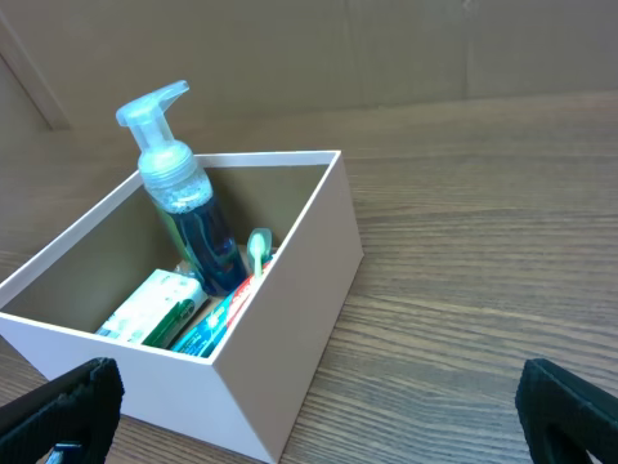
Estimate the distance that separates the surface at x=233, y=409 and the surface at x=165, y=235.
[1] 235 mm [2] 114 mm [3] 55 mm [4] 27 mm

1

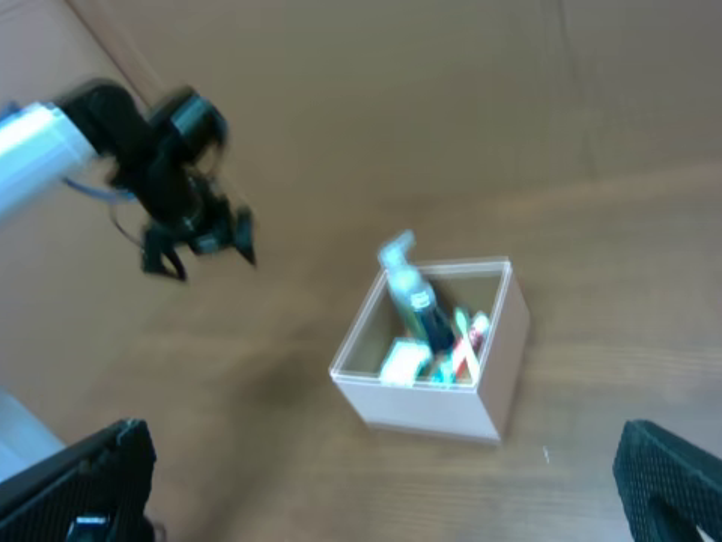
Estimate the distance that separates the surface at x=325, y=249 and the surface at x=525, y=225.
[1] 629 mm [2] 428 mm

2

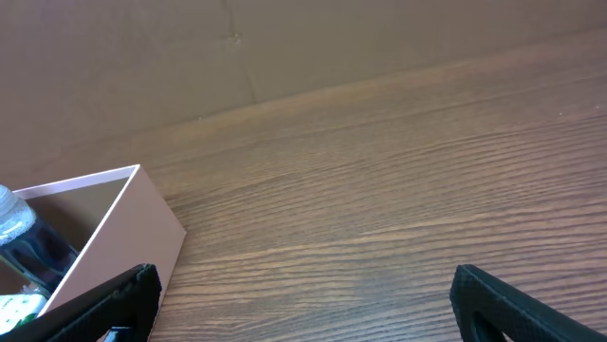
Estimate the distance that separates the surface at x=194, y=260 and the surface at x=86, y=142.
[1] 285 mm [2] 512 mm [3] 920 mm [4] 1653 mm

2

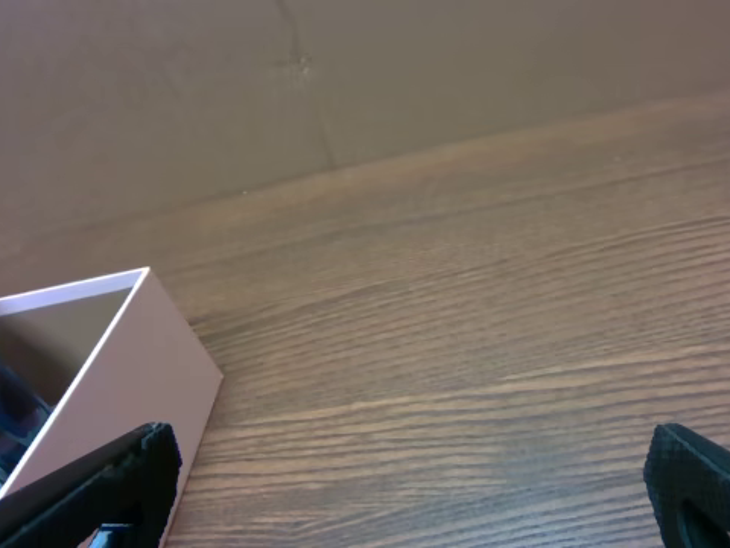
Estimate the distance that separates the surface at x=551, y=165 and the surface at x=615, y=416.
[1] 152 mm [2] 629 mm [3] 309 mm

3

